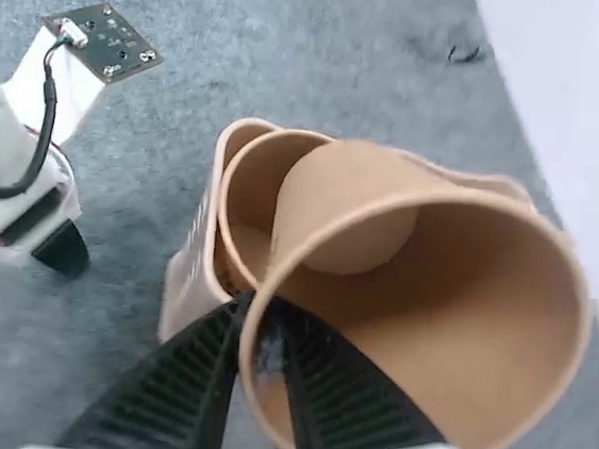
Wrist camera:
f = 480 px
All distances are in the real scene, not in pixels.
the point at column 564, row 92 / the point at column 318, row 381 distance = 0.419 m
Distance (the point at column 299, row 5, the point at column 99, row 259) = 0.267 m
the point at column 299, row 5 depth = 0.410 m
estimated depth of the point at column 564, row 92 = 0.420 m
the point at column 552, row 421 depth estimate = 0.356 m
